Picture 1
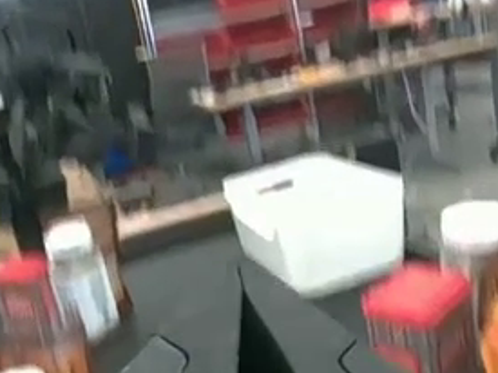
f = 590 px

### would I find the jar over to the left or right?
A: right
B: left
B: left

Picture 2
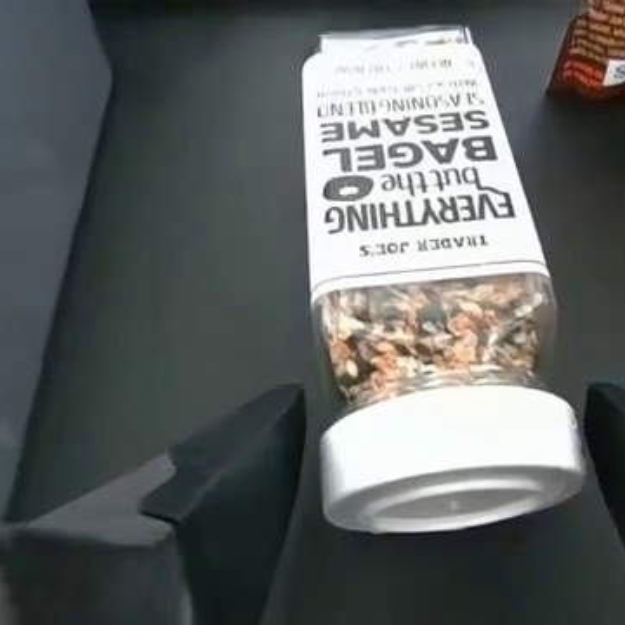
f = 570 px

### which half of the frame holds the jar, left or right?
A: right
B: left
A: right

